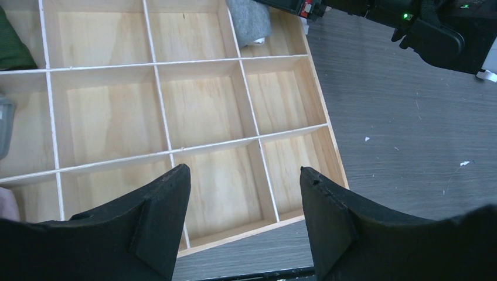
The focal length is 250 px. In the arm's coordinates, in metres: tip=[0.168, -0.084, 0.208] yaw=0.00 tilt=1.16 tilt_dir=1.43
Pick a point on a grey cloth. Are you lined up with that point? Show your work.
Grey cloth: pixel (249, 12)
Spot straight below the gripper: (200, 193)
Offset right in the image ≈ 0.045 m
Offset up in the image ≈ 0.239 m
Image right, in the arm's axes = (cos(yaw), sin(yaw)) = (cos(0.00), sin(0.00)) = (1.000, 0.000)
Image up, in the arm's axes = (-sin(yaw), cos(yaw)) = (0.000, 1.000)
Move = offset right × image right + offset up × image up = 0.045 × (1.000, 0.000) + 0.239 × (0.000, 1.000) = (0.045, 0.239) m
New position = tip + move = (0.168, -0.084) + (0.045, 0.239) = (0.213, 0.155) m
Length of the move = √(0.045² + 0.239²) = 0.243 m
Lined up (within 0.02 m)? 0.243 ≥ 0.02, so no
